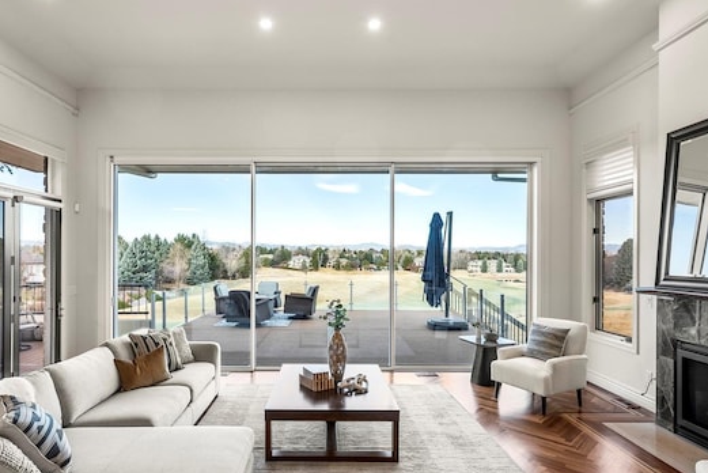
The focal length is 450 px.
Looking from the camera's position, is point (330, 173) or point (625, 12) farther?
point (330, 173)

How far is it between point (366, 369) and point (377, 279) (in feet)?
5.90

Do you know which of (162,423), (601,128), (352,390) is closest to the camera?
(162,423)

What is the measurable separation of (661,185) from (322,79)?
3544 mm

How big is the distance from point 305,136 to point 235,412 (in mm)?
3287

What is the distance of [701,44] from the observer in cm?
356

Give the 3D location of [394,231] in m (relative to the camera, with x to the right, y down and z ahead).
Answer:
(0.50, -0.05, 5.72)

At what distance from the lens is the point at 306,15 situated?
13.2ft

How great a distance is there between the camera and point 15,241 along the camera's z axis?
14.2ft

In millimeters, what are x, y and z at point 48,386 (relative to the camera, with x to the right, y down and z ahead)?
(-1821, 895, 2542)

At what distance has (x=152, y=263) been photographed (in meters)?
5.59

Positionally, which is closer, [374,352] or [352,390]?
[352,390]

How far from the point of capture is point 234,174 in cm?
565

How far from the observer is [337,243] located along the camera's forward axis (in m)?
5.70

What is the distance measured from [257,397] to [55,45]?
407cm

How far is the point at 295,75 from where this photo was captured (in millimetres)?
5249

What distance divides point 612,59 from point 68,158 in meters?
6.19

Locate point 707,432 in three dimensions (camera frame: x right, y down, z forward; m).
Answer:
(2.54, 1.42, 3.36)

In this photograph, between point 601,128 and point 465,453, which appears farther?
point 601,128

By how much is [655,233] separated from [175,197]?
5171 mm

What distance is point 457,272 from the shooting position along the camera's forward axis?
5785 millimetres

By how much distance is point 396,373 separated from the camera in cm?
552

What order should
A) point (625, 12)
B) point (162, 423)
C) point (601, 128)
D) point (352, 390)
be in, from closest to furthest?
point (162, 423), point (352, 390), point (625, 12), point (601, 128)
